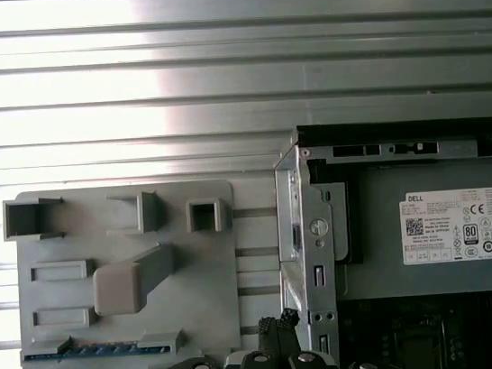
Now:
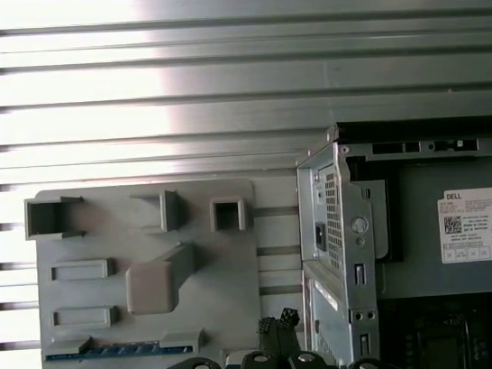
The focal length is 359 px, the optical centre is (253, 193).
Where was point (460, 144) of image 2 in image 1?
[420, 147]
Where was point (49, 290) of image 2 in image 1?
[29, 290]
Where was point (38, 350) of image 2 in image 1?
[18, 350]
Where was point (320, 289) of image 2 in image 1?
[290, 289]
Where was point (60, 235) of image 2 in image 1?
[39, 236]
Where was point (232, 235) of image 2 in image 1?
[210, 235]
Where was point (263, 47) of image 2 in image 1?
[243, 49]
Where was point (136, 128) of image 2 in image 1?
[116, 130]
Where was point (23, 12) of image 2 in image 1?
[5, 14]
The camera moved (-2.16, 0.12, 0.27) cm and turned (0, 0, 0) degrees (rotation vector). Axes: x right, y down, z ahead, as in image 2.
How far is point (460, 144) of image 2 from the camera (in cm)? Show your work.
In image 1: (420, 147)
Lens distortion: small
With the camera's turn undone = (420, 147) rotated by (0, 0, 0) degrees = (420, 147)
Disparity in x = 420 − 460 = -40 px
Pixels from centre = 420 − 253 = 167 px
Depth = (focal length × move right − pixels from centre × move ahead) ÷ disparity = (359 × (-2.16) − 167 × 0.27) ÷ (-40) = (-775.44 − 45.09) ÷ (-40) = -820.53 ÷ (-40) = 20.5 cm
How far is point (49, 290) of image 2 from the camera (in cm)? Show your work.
In image 1: (29, 290)
Lens distortion: small
With the camera's turn undone = (29, 290) rotated by (0, 0, 0) degrees = (29, 290)
Disparity in x = 29 − 49 = -20 px
Pixels from centre = 29 − 253 = -224 px
Depth = (focal length × move right − pixels from centre × move ahead) ÷ disparity = (359 × (-2.16) − (-224) × 0.27) ÷ (-20) = (-775.44 − (-60.48)) ÷ (-20) = -714.96 ÷ (-20) = 35.7 cm
